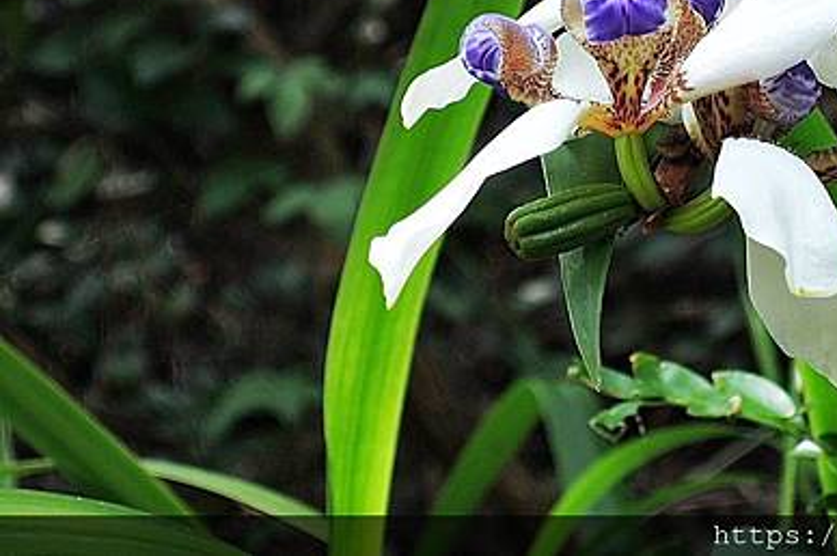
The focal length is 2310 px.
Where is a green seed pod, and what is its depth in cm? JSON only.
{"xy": [568, 220], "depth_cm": 37.4}
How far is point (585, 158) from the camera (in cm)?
39.2
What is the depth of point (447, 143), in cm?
49.3
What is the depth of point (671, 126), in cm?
38.9
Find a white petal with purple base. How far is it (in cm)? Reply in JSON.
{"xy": [810, 272], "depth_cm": 34.0}
